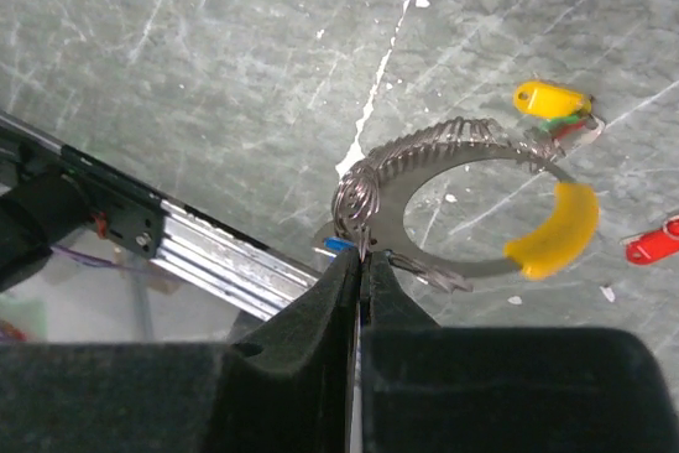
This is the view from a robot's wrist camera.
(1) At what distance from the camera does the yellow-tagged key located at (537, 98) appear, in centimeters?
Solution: 31.3 centimeters
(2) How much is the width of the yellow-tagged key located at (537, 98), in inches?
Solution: 0.8 inches
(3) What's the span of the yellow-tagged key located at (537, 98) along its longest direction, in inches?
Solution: 1.9 inches
